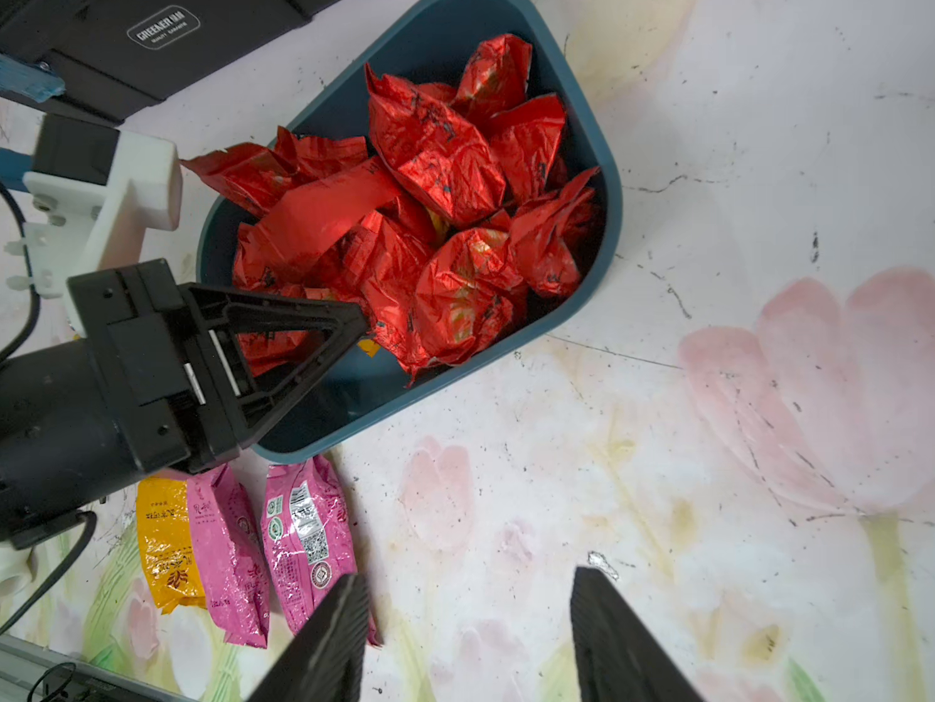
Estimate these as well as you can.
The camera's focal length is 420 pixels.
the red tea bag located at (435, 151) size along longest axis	78 millimeters
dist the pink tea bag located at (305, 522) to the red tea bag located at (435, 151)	231 millimeters
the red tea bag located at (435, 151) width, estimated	40 millimeters
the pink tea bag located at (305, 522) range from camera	282 millimeters
